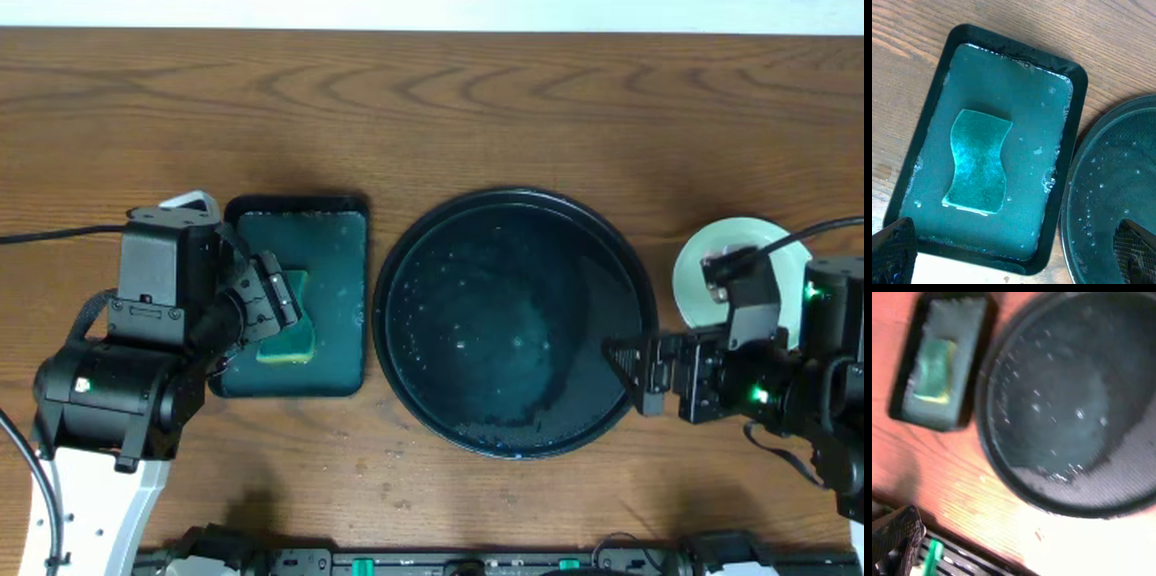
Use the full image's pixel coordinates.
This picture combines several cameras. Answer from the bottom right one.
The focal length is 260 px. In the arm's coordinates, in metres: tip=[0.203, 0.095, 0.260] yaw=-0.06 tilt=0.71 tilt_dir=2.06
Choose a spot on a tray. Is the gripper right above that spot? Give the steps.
Tray: at (1099, 402)
Spot straight below the gripper: (1126, 490)
Gap right in the picture ≈ -0.031 m
Gap up in the picture ≈ 0.120 m
Picture right, in the arm's axes = (cos(yaw), sin(yaw)) = (cos(-0.06), sin(-0.06)) = (0.998, -0.060)
Picture up, in the arm's axes = (-sin(yaw), cos(yaw)) = (0.060, 0.998)
Move = gap right * picture right + gap up * picture up = -0.031 * (0.998, -0.060) + 0.120 * (0.060, 0.998) = (-0.024, 0.122) m
Target = tip + move = (0.203, 0.095) + (-0.024, 0.122) = (0.179, 0.217) m
Distance to move = sqrt((-0.024)^2 + 0.122^2) = 0.124 m
Lined up (within 0.02 m)? 0.124 >= 0.02, so no
